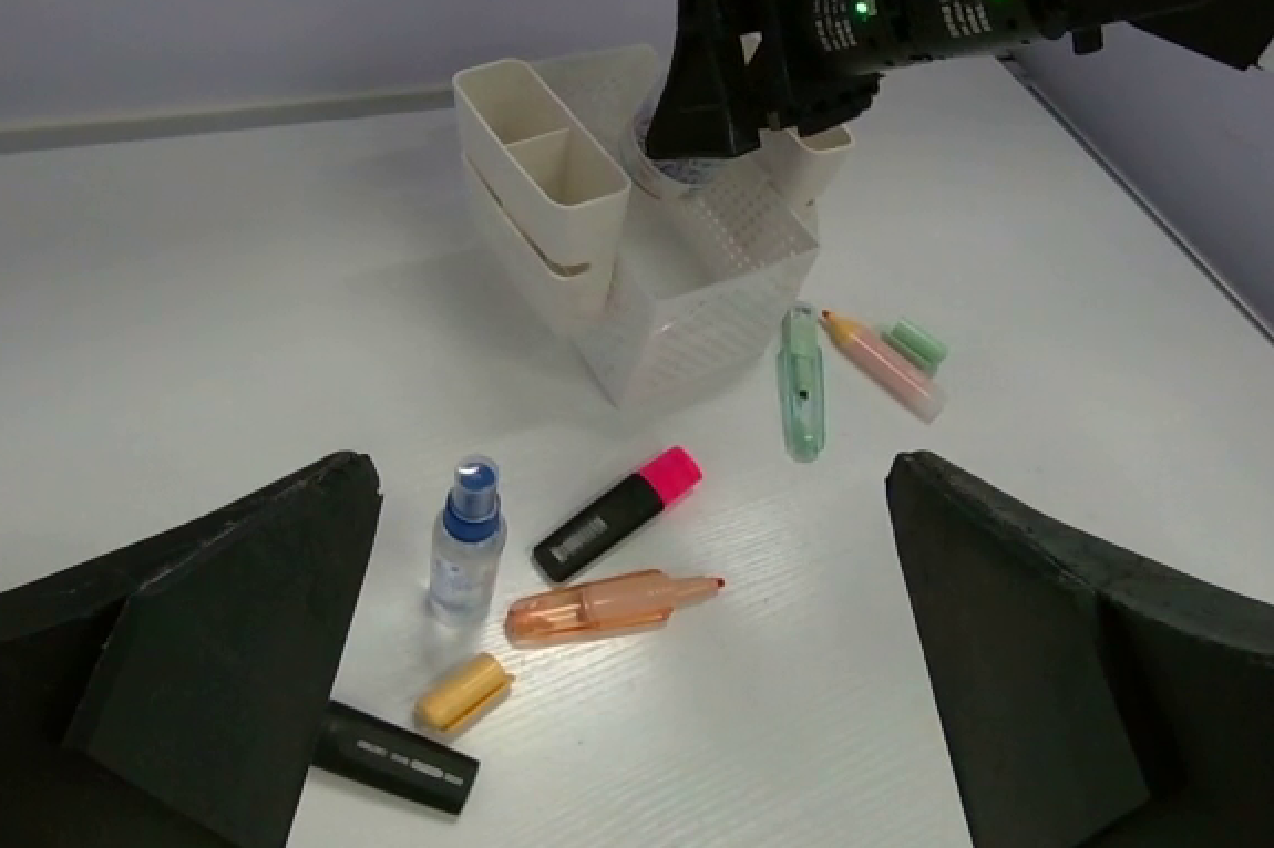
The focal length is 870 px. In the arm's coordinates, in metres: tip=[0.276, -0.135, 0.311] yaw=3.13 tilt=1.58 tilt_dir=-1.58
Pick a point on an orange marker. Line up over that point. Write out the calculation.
Orange marker: at (637, 603)
Going straight down, the gripper lands at: (499, 836)
Gap right in the image ≈ 0.056 m
Gap up in the image ≈ 0.107 m
Image right, in the arm's axes = (cos(yaw), sin(yaw)) = (cos(3.13), sin(3.13)) = (-1.000, 0.012)
Image up, in the arm's axes = (-sin(yaw), cos(yaw)) = (-0.012, -1.000)
Move = gap right × image right + gap up × image up = 0.056 × (-1.000, 0.012) + 0.107 × (-0.012, -1.000) = (-0.057, -0.106) m
Goal = tip + move = (0.276, -0.135) + (-0.057, -0.106) = (0.219, -0.241) m
Distance to move = √((-0.057)² + (-0.106)²) = 0.120 m
Lined up before the move (within 0.02 m)? 0.120 ≥ 0.02, so no
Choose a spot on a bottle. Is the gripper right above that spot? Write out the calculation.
Bottle: at (468, 536)
Going straight down, the gripper lands at: (499, 836)
Gap right in the image ≈ -0.030 m
Gap up in the image ≈ 0.091 m
Image right, in the arm's axes = (cos(yaw), sin(yaw)) = (cos(3.13), sin(3.13)) = (-1.000, 0.012)
Image up, in the arm's axes = (-sin(yaw), cos(yaw)) = (-0.012, -1.000)
Move = gap right × image right + gap up × image up = -0.030 × (-1.000, 0.012) + 0.091 × (-0.012, -1.000) = (0.029, -0.091) m
Goal = tip + move = (0.276, -0.135) + (0.029, -0.091) = (0.305, -0.226) m
Distance to move = √(0.029² + (-0.091)²) = 0.096 m
Lined up (within 0.02 m)? 0.096 ≥ 0.02, so no
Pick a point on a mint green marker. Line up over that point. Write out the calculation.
Mint green marker: at (798, 362)
Going straight down, the gripper lands at: (499, 836)
Gap right in the image ≈ 0.161 m
Gap up in the image ≈ 0.283 m
Image right, in the arm's axes = (cos(yaw), sin(yaw)) = (cos(3.13), sin(3.13)) = (-1.000, 0.012)
Image up, in the arm's axes = (-sin(yaw), cos(yaw)) = (-0.012, -1.000)
Move = gap right × image right + gap up × image up = 0.161 × (-1.000, 0.012) + 0.283 × (-0.012, -1.000) = (-0.164, -0.281) m
Goal = tip + move = (0.276, -0.135) + (-0.164, -0.281) = (0.112, -0.416) m
Distance to move = √((-0.164)² + (-0.281)²) = 0.325 m
Lined up before the move (within 0.02 m)? 0.325 ≥ 0.02, so no
